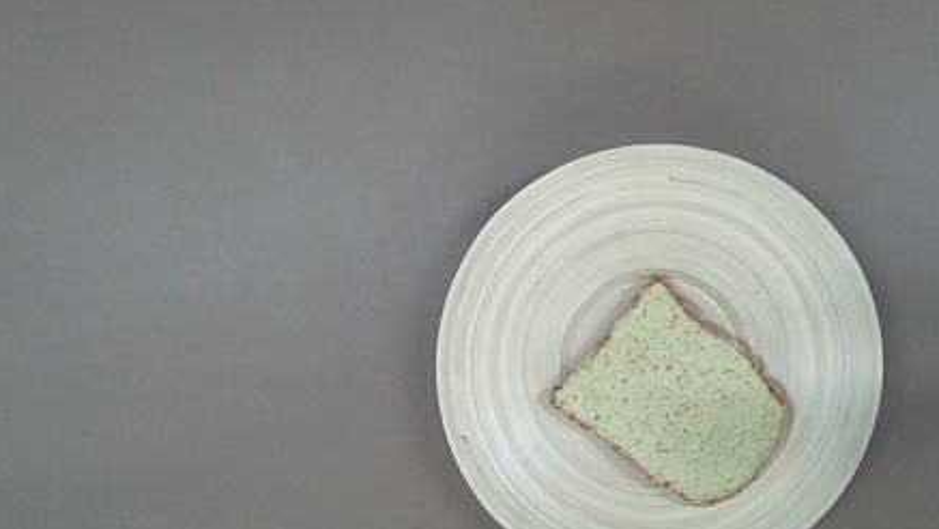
Question: Do you know how wide the bread is? Answer in cm.
Answer: 14.3 centimetres

Question: What's the length of the vector from the bread at (667, 388) to the round beige wooden plate at (744, 248)? Answer in cm.
Answer: 11.0 centimetres

Question: Can you tell how far the bread is from the camera? Answer in cm.
Answer: 57.9 centimetres

